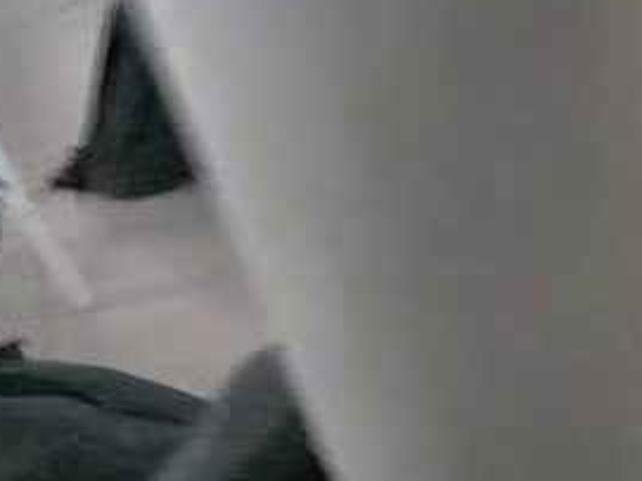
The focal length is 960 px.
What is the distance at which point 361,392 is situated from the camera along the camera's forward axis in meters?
0.059

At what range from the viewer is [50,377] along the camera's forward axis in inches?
8.46

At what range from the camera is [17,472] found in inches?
7.46

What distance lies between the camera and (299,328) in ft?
0.194

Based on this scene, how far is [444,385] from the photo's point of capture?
2.19 inches

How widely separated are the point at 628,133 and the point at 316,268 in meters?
0.019

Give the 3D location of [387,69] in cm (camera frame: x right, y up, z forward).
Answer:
(0.4, 0.9, 5.1)

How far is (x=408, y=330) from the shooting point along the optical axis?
0.180 feet

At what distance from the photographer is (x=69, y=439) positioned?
0.634 ft

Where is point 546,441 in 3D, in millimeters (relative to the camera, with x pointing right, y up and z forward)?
(13, -12, 56)

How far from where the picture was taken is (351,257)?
55 millimetres

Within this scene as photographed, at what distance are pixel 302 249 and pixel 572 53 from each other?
0.019m

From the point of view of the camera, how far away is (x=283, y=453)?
0.224 ft

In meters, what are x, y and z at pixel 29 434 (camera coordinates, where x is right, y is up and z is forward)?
(-0.054, -0.037, 0.195)
